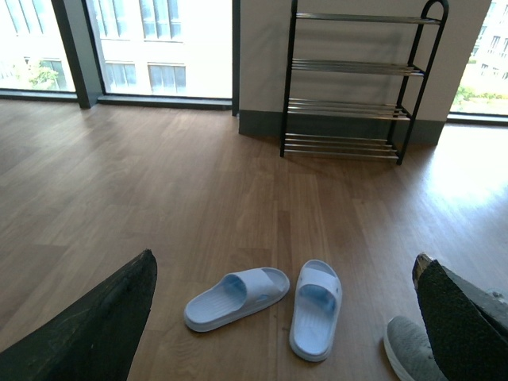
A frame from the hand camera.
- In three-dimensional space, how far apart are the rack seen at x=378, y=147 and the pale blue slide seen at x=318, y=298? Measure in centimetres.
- It comes to 94.5 cm.
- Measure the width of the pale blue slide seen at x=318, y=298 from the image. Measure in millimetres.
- roughly 88 mm
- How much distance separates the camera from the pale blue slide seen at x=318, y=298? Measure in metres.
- Depth: 0.674 m.
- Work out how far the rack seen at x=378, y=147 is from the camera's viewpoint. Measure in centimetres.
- It's about 140.4 cm away.
